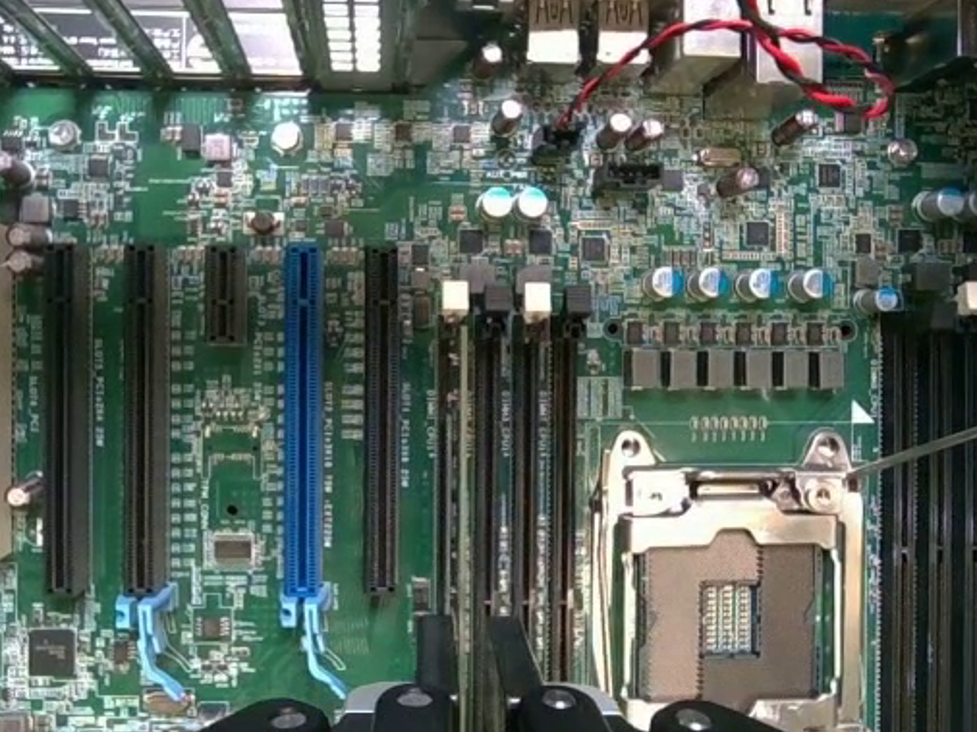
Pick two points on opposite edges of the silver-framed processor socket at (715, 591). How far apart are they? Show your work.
Real span ≈ 7.7 cm
Endpoints: (593, 591), (864, 591)
Span in the image = 864 - 593 = 271 px
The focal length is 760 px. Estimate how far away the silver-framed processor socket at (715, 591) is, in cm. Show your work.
Depth = focal length · real span / span in the image = 760 · 7.7 / 271 = 21.6 cm
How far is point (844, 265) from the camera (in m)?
0.21
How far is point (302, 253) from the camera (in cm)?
19.7
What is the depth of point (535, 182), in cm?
20.8
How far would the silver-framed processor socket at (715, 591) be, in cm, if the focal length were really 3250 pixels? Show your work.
Depth = focal length · real span / span in the image = 3250 · 7.7 / 271 = 92.3 cm
